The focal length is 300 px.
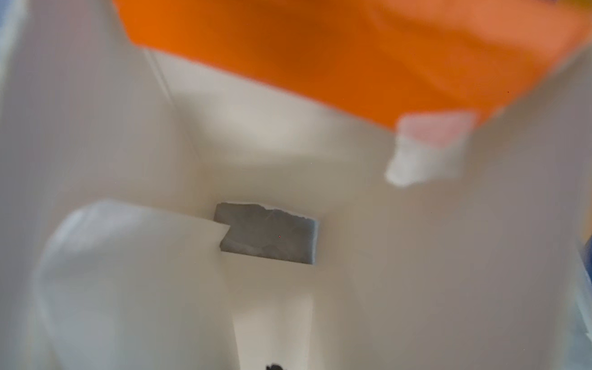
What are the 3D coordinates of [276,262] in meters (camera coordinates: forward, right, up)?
(0.144, -0.010, -0.035)

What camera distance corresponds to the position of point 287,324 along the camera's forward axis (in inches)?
5.49

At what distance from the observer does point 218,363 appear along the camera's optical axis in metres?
0.08

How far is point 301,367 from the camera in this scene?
0.450 feet

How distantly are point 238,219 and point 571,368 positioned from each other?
0.590 ft

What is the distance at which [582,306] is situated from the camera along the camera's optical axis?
0.18 meters

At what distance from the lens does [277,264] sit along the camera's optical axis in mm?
144

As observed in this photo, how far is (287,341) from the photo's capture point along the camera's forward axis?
0.453 feet

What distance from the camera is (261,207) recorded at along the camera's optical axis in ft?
0.49

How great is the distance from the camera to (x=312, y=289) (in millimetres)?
145

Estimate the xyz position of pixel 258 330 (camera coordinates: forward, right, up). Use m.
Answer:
(0.136, -0.018, -0.064)

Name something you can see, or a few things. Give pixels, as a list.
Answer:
- coffee filter (129,321)
